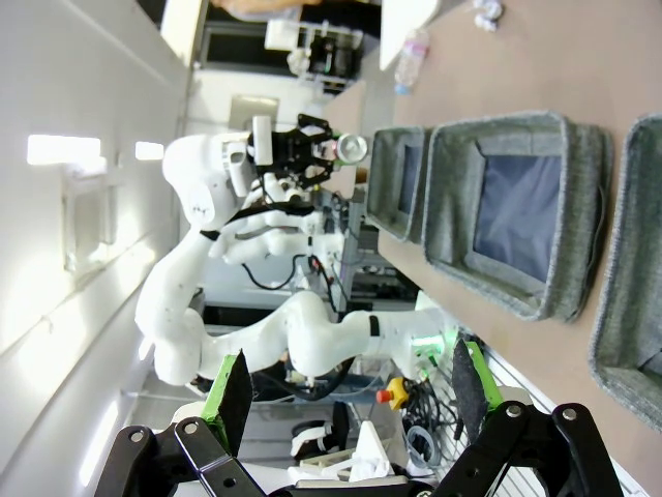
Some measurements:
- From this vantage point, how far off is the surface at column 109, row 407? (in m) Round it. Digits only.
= 2.86
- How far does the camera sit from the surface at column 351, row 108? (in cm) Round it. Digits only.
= 192
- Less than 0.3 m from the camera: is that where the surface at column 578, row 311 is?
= no
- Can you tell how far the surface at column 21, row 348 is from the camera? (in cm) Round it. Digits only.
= 165
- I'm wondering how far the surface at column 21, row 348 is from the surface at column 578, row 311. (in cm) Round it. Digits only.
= 251
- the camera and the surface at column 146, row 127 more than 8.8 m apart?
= no
